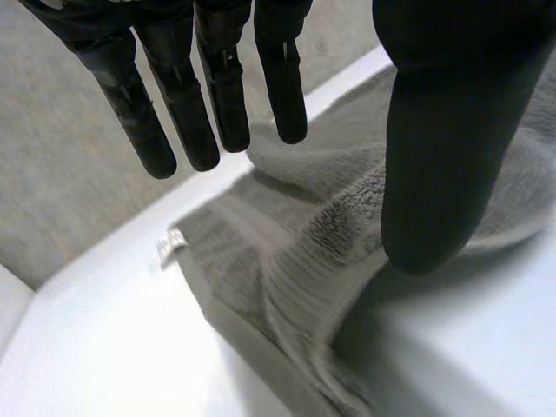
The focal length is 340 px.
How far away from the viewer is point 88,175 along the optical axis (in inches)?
25.35

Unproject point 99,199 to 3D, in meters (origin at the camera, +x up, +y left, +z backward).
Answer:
(0.023, 0.349, -0.661)

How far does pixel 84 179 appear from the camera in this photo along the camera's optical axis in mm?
643

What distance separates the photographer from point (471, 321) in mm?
173

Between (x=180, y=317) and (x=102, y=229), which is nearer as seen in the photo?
(x=180, y=317)

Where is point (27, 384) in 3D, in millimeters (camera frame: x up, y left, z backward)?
(-187, 271, -365)

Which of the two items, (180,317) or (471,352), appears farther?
(180,317)

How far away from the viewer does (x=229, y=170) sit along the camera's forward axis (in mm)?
627

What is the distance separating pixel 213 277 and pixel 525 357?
22.5cm

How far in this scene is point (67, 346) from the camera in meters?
0.383

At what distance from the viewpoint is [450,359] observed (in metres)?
0.163

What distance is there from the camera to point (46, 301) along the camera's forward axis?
55.3cm

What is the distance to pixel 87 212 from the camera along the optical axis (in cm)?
65.9

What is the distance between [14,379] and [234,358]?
1.098 feet

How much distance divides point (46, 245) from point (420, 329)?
695mm

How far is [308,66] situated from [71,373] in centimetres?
70.5

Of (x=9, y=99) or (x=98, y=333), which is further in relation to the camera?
(x=9, y=99)
